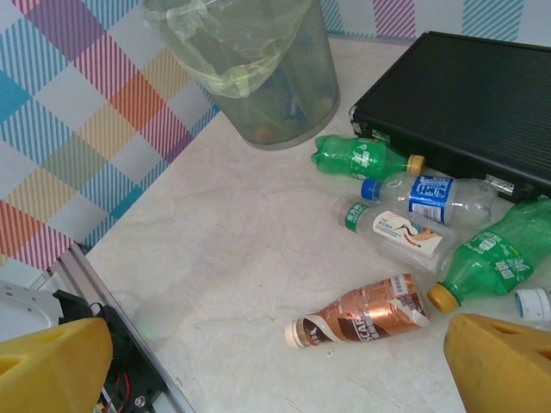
How much lateral travel brings the tool tip in line with the coppery bottle? Report lengths in centimeters.
Answer: 9.4 cm right
How far must I push the gripper forward so the fingertips line up with the coppery bottle? Report lengths in centimeters.
Answer: 20.6 cm
